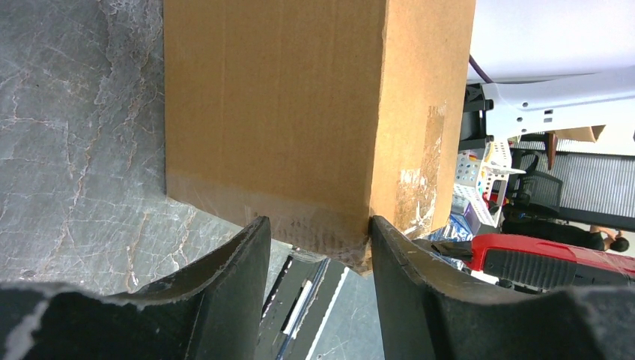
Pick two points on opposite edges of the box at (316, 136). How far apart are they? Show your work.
Actual span: about 21.0 cm
Opposite edges: (165, 136), (458, 136)
Span in pixels = 458 - 165 = 293 px
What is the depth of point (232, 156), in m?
0.20
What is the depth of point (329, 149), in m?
0.15
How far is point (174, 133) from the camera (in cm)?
24.0
